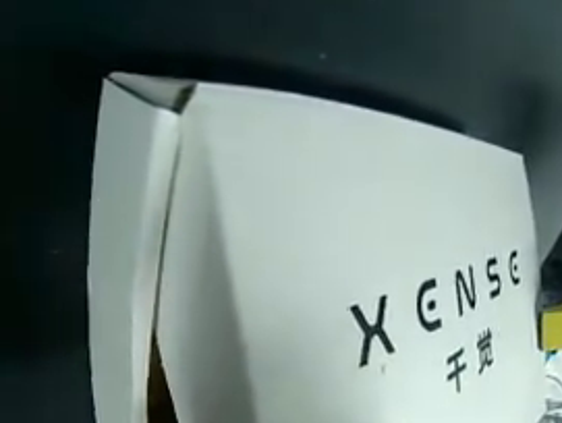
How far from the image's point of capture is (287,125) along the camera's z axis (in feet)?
0.317

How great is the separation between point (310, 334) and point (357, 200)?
36 mm

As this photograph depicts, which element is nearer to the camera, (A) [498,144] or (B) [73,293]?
(B) [73,293]

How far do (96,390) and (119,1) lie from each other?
4.92 inches

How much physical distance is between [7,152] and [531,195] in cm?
42.2

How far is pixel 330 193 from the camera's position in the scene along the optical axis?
10.1 cm

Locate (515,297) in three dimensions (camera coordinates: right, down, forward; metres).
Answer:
(0.107, 0.035, 0.178)

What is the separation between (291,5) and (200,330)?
0.100 metres

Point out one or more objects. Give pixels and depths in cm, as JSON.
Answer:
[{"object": "white box", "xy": [264, 210], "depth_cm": 8.8}]

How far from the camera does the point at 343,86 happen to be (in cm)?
15.8

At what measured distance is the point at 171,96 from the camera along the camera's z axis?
8.7cm

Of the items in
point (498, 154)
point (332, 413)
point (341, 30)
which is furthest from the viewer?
point (498, 154)

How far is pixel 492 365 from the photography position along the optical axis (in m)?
0.154

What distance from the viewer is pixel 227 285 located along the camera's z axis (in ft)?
0.270

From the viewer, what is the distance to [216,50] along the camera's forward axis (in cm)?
11.9

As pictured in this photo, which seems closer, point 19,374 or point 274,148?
point 274,148

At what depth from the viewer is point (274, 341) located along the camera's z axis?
0.085 meters

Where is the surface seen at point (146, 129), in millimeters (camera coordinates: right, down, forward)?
(-28, -18, 88)
